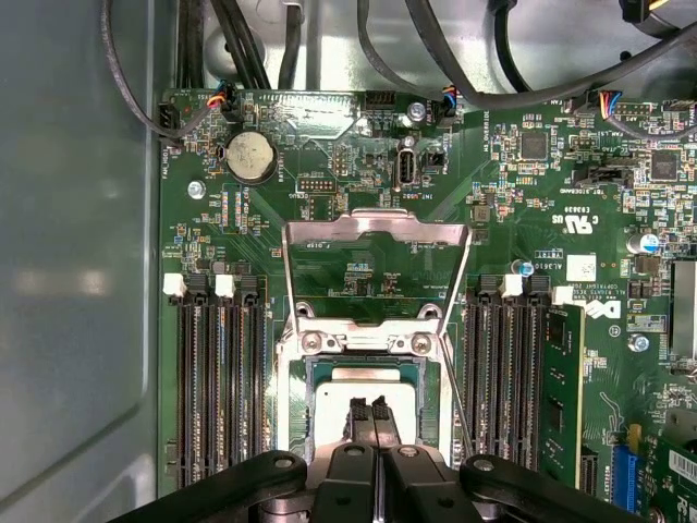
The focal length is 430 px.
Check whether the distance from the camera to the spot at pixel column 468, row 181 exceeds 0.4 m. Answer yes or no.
No
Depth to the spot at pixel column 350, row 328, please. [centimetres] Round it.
Looks like 18 cm.
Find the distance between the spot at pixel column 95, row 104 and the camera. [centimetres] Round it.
The camera is 14 cm from the spot at pixel column 95, row 104.
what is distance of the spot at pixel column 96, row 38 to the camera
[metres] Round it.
I'd estimate 0.14 m.
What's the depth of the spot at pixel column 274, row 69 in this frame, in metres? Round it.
Close to 0.20 m.
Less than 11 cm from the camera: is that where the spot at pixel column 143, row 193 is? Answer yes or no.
No
